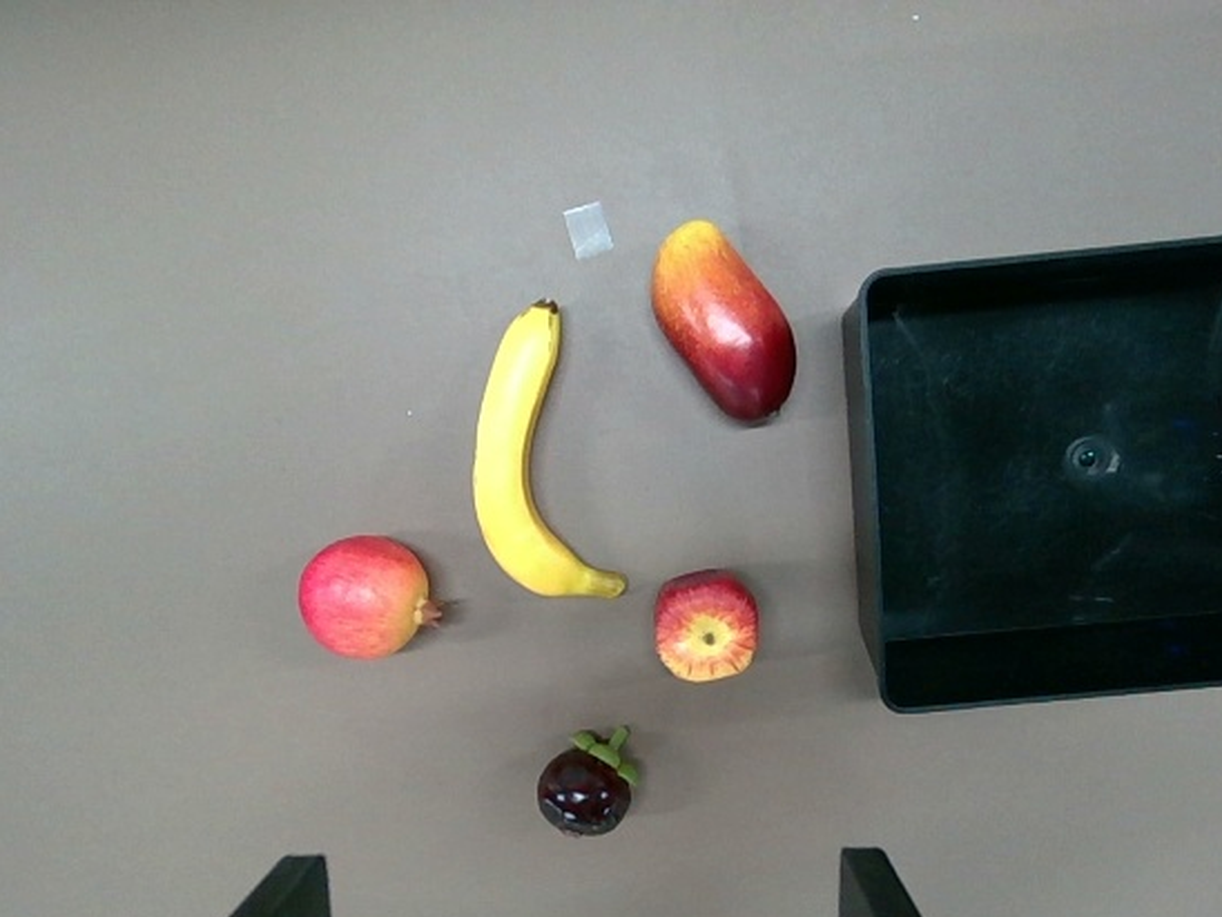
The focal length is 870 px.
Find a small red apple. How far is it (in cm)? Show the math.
Position in the image: (705, 612)
Edges: (705, 570), (705, 681)
Apparent size = 681 - 570 = 111 px
Actual size: about 6.8 cm
Distance = focal length * actual size / apparent size = 870 * 6.8 / 111 = 53.3 cm
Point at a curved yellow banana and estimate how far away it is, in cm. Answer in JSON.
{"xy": [520, 541], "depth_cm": 53.8}
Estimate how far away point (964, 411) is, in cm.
54.7
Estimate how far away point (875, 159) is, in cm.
52.1
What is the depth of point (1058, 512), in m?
0.557
